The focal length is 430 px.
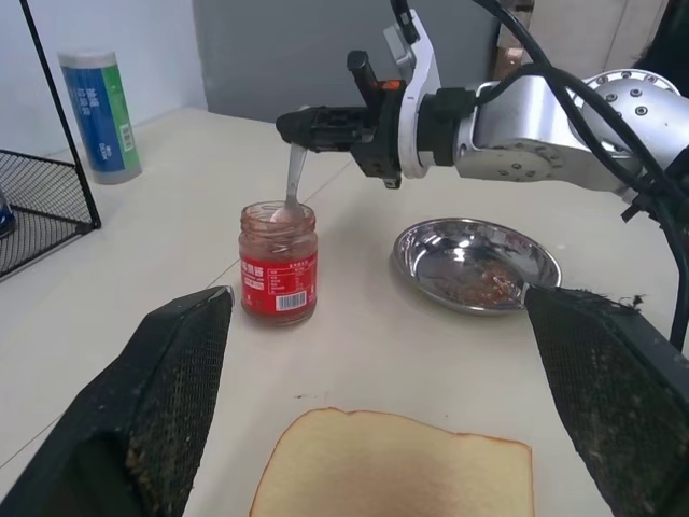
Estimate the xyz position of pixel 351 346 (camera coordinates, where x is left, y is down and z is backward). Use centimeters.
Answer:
(-0.5, 5.8, -30.3)

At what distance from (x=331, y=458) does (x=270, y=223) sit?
147mm

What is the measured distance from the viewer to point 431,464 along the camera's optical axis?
21.9cm

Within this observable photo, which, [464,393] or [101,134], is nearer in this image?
[464,393]

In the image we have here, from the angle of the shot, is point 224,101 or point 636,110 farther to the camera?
point 224,101

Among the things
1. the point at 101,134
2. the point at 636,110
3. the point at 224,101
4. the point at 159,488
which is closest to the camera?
the point at 159,488

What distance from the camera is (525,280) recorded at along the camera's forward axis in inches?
14.13

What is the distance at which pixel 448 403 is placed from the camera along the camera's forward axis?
0.865ft

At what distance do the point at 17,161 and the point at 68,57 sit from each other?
19.0 cm

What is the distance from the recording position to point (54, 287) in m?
0.351

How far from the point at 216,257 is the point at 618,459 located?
1.182 ft

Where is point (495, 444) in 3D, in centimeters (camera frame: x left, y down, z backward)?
(-8.1, 9.7, -22.9)

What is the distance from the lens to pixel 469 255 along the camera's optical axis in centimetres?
39.3

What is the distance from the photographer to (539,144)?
237 mm

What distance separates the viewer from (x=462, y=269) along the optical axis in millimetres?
378

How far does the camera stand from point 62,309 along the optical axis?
32.7cm

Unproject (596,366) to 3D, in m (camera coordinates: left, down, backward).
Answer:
(-0.044, 0.018, -0.074)

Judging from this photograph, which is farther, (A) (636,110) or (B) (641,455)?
(A) (636,110)

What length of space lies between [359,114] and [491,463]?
22.9cm

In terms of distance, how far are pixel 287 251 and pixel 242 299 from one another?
5.4 centimetres

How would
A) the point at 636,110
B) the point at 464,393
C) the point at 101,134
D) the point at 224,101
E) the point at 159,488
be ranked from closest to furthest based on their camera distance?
the point at 159,488
the point at 636,110
the point at 464,393
the point at 101,134
the point at 224,101

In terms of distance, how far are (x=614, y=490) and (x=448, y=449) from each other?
0.547 ft

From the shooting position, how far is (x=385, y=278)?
369mm
